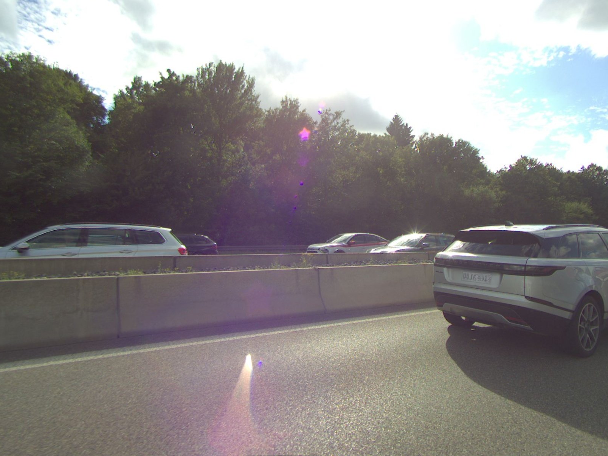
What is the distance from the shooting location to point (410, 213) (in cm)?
5067

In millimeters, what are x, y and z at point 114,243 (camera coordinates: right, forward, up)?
(-3765, 7249, -286)

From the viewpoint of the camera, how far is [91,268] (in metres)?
6.11

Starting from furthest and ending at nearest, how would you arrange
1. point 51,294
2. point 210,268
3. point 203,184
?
point 203,184, point 210,268, point 51,294

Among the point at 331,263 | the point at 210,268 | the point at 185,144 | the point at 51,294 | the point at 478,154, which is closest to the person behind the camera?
the point at 51,294

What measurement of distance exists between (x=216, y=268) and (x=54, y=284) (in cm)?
264

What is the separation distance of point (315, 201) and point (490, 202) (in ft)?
102

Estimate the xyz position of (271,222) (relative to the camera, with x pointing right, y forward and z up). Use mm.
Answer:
(-3366, 38187, 586)

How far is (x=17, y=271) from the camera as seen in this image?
500 centimetres

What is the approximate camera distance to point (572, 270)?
4.61 metres

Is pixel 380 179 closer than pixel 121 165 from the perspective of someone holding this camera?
No

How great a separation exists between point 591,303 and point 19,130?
35448mm

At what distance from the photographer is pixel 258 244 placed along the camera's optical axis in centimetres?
3232

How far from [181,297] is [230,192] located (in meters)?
31.1

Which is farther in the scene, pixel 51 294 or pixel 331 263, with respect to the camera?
pixel 331 263

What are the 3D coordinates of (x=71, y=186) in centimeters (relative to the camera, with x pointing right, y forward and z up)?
(-1833, 2863, 317)

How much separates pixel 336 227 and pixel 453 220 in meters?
21.5

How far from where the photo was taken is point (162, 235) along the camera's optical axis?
788 centimetres

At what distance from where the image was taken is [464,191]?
57139 millimetres

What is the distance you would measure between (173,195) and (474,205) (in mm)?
42833

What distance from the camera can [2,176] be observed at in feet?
85.1

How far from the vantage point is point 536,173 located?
6532 cm

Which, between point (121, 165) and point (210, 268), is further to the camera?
point (121, 165)
